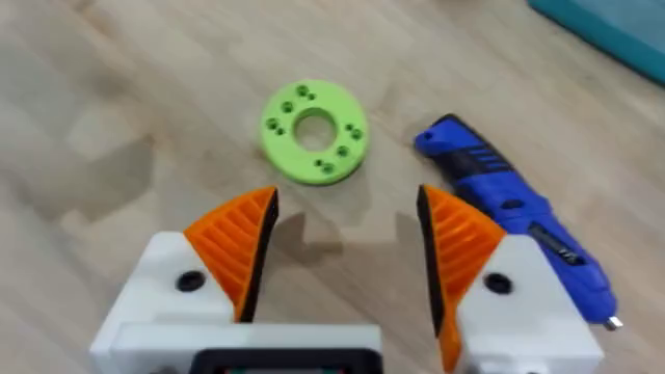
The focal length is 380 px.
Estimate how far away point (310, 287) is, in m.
0.310
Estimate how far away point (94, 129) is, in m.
0.315
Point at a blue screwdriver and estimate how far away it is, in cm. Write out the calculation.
Pixel: (514, 219)
Edge pixels: (429, 127), (616, 307)
Span in pixels = √((616 − 429)² + (307 − 127)²) = 260 px
Physical span ≈ 18.7 cm
Depth = focal length × physical span ÷ span in pixels = 380 × 18.7 ÷ 260 = 27.3 cm
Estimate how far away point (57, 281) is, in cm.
29.4
